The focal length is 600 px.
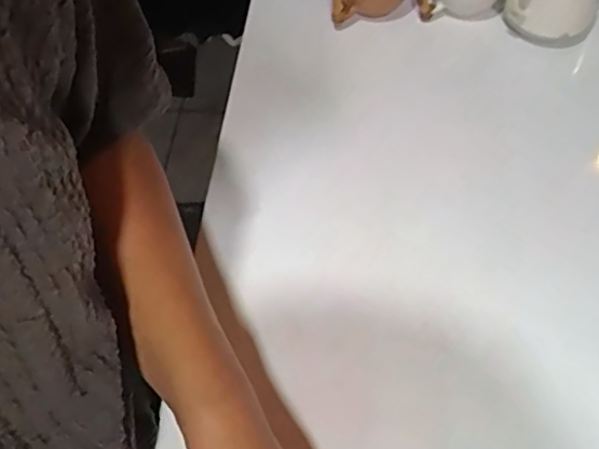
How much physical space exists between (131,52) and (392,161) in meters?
0.700

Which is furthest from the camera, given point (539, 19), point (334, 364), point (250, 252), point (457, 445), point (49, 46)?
point (539, 19)

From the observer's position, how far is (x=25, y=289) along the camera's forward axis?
21.6 centimetres

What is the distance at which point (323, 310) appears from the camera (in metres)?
0.462

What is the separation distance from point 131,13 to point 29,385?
0.212m

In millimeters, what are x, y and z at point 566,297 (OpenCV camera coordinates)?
(429, 117, 943)

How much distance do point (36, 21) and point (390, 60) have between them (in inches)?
27.24

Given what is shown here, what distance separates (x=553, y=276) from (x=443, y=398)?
2.074ft

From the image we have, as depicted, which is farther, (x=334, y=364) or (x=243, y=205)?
(x=243, y=205)

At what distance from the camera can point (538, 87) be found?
0.715 m

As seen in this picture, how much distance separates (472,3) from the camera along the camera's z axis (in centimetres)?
63.5

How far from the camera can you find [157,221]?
35.5 centimetres

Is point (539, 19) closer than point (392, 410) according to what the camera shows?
No

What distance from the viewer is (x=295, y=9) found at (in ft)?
3.220

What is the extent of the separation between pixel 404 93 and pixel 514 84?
0.188 meters

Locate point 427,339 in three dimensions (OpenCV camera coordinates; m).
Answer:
(0.097, 0.086, 0.446)

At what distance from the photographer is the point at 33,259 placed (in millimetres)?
218

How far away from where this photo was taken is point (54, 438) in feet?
0.846

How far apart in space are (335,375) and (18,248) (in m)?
0.266

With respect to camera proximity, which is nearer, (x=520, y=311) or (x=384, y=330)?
(x=384, y=330)

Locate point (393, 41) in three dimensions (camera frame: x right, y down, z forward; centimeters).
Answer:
(13.1, -25.4, 83.3)

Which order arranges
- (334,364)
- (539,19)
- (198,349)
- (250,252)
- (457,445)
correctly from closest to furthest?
(198,349)
(457,445)
(334,364)
(250,252)
(539,19)

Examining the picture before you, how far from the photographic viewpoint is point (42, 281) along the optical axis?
22.2 centimetres
